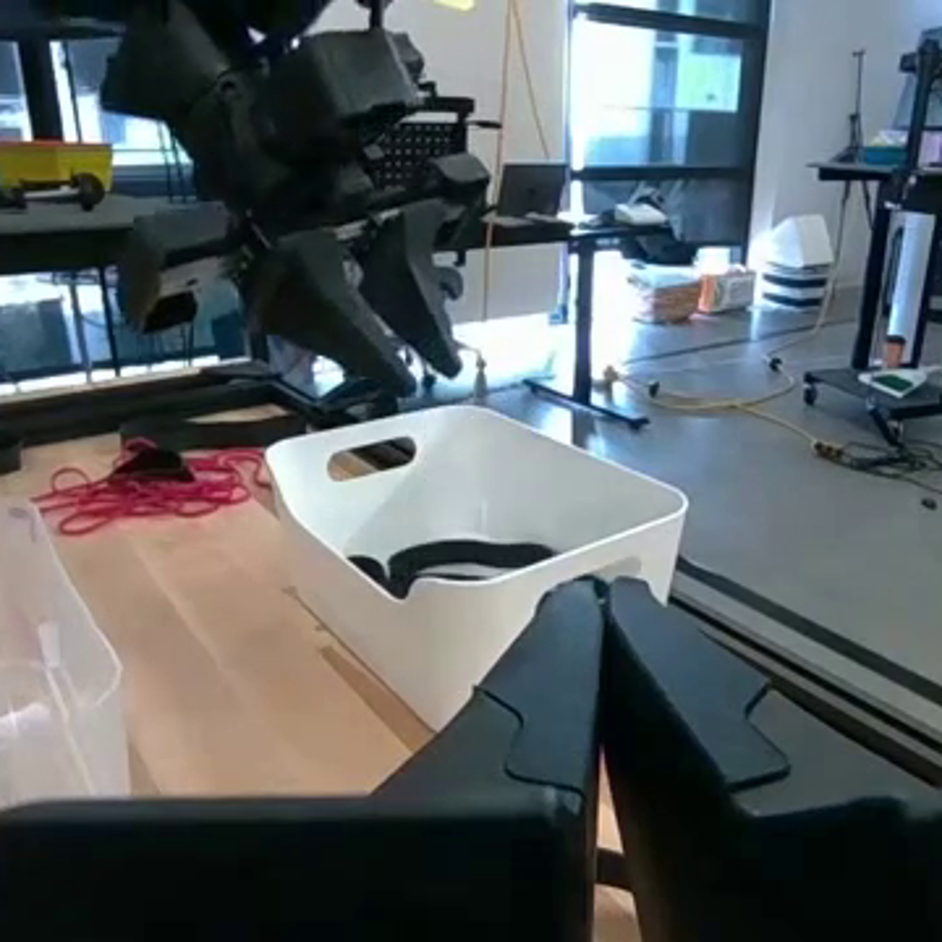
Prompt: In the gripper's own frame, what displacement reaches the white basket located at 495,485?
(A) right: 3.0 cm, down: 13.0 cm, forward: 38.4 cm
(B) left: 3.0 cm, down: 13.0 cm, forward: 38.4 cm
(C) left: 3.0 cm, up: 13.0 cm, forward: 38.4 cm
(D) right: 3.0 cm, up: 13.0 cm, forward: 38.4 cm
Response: B

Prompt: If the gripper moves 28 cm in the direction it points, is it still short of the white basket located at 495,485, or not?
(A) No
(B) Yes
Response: B

